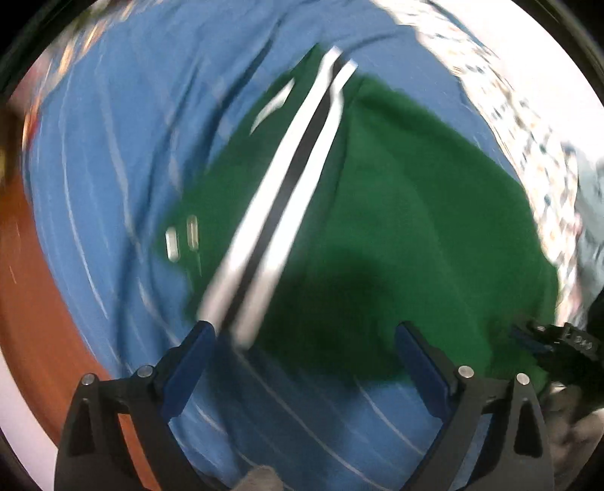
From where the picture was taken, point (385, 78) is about 10.3 inches away.
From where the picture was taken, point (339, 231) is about 7.2 inches away.
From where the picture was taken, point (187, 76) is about 7.1 inches away.
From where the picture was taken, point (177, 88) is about 6.9 inches away.
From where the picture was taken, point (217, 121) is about 7.4 inches away.
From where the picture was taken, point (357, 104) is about 8.1 inches away.
